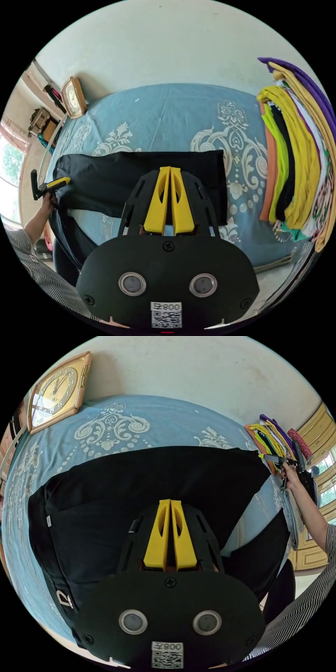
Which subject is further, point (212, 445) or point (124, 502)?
point (212, 445)

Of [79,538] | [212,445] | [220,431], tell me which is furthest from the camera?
[220,431]

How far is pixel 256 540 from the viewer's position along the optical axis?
0.216 metres

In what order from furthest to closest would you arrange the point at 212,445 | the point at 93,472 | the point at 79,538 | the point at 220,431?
the point at 220,431 → the point at 212,445 → the point at 93,472 → the point at 79,538

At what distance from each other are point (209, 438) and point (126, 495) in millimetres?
329

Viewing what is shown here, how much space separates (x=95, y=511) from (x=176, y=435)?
281 millimetres

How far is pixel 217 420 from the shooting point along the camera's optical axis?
384 millimetres

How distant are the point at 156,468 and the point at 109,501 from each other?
0.108 m

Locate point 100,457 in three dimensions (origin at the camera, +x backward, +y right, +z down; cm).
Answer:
(-17.3, -14.0, -9.5)

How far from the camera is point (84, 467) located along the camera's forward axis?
152 millimetres

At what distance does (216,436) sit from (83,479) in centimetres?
43.8

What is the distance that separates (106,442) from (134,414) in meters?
0.163

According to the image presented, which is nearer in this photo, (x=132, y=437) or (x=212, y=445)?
(x=132, y=437)

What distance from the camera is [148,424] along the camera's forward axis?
249mm

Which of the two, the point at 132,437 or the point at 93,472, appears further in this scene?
the point at 132,437

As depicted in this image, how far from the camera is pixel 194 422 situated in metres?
0.312

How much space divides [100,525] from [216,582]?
0.173 meters

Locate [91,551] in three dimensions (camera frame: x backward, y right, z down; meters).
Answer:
(-0.122, -0.118, 0.073)

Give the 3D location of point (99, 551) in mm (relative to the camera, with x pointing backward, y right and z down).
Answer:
(-126, -105, 71)

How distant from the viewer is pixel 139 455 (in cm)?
19.0

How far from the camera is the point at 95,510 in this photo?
15.0 centimetres

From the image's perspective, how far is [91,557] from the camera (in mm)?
119

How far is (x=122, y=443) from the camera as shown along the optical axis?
210 millimetres
